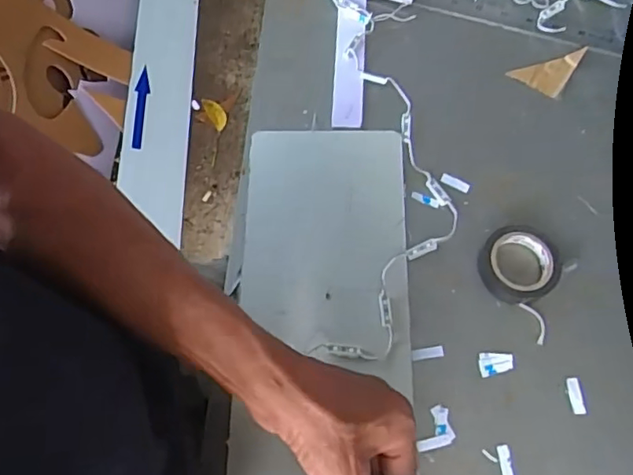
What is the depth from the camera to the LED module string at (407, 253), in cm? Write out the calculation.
Edges: (393, 78), (350, 360)
Actual size across the view ≈ 24.8 cm
Size in the image = √((393 - 350)² + (360 - 78)²) = 285 px
Focal length ≈ 570 px
Distance from the camera = focal length × actual size / size in the image = 570 × 24.8 / 285 = 49.6 cm
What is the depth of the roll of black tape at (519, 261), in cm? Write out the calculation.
Edges: (477, 265), (561, 265)
Actual size across the view ≈ 6.8 cm
Size in the image = 561 - 477 = 84 px
Distance from the camera = focal length × actual size / size in the image = 570 × 6.8 / 84 = 46.1 cm
